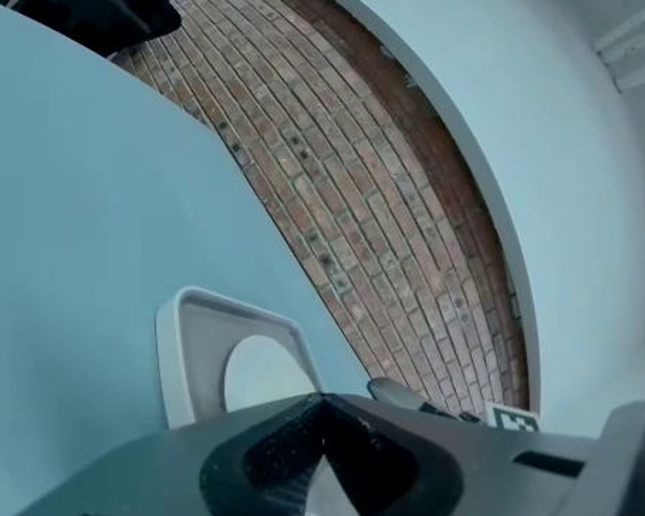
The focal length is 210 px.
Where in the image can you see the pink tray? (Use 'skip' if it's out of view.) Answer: skip
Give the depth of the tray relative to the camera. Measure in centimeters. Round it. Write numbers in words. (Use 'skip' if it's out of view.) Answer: thirteen centimetres
